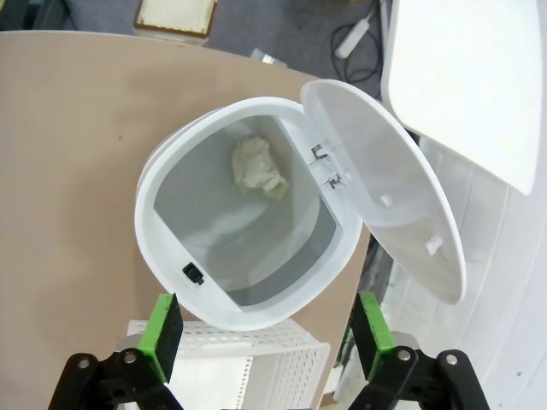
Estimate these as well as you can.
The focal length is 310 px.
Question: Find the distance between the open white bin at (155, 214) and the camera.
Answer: Around 15.7 cm.

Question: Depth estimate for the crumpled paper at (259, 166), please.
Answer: Around 27.2 cm.

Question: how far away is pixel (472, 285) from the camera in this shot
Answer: Around 111.8 cm.

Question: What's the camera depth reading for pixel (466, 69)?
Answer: Around 41.1 cm.

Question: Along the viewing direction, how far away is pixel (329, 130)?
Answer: Around 14.8 cm.

